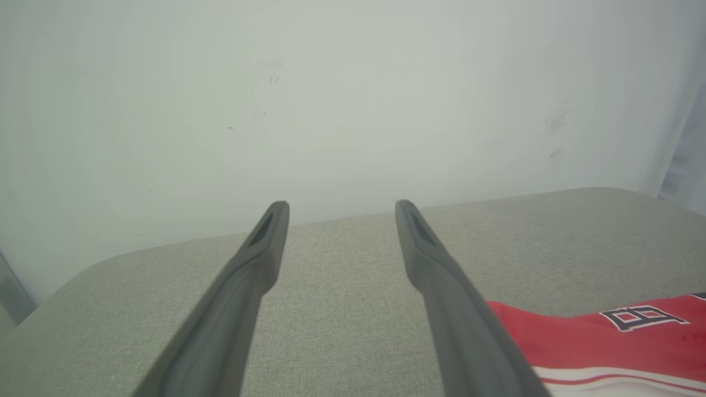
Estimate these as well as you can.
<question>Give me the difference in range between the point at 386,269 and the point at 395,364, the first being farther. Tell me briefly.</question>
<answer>4.5 inches, approximately.</answer>
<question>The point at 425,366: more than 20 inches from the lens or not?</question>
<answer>no</answer>
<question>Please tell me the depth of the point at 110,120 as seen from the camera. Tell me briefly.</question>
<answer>Looks like 20.9 inches.</answer>
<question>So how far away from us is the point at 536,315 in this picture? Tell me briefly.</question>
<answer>9.8 inches from the camera.</answer>
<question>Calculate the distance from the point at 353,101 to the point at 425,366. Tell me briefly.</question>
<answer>~20.4 inches</answer>
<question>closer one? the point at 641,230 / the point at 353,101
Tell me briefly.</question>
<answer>The nearer one is the point at 641,230.</answer>
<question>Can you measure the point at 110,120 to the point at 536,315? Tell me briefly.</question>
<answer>approx 30.4 inches</answer>
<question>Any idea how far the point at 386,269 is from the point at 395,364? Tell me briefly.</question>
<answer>That's roughly 4.9 inches.</answer>
